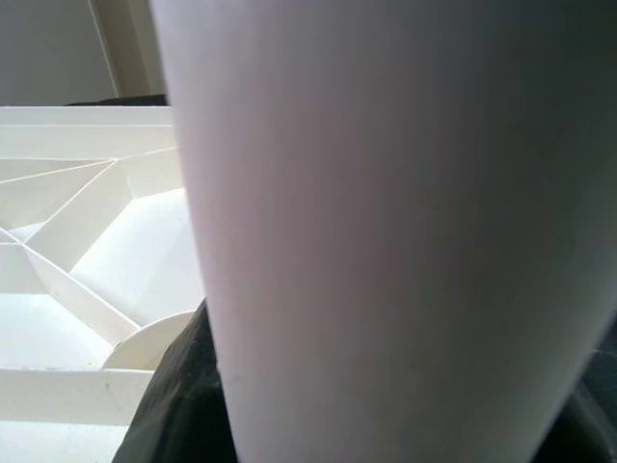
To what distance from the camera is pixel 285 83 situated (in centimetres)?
4.5

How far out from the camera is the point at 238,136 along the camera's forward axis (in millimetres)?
51

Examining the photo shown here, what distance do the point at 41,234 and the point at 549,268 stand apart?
204 millimetres

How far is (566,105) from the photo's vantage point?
0.042 m

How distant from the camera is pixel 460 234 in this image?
0.153ft

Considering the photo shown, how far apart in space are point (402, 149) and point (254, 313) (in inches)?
1.27

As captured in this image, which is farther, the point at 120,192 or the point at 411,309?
the point at 120,192

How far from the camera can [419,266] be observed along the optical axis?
4.8 centimetres

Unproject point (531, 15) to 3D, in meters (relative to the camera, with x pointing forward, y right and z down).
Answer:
(0.038, 0.022, -0.021)

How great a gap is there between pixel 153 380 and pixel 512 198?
6.1 centimetres

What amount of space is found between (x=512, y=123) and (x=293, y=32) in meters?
0.026

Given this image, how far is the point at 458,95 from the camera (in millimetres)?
41

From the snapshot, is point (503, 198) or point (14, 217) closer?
point (503, 198)

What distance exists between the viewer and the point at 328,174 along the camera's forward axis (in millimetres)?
47

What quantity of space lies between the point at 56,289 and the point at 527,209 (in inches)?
7.58

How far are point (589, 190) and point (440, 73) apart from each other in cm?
2.4

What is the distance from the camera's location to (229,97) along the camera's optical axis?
5.0 cm

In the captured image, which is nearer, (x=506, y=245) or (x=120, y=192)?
(x=506, y=245)

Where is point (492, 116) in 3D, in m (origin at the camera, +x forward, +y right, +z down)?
(0.042, 0.020, -0.012)

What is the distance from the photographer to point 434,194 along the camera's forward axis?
4.5 cm

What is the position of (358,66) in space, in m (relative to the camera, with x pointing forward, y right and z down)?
(0.042, 0.005, -0.017)
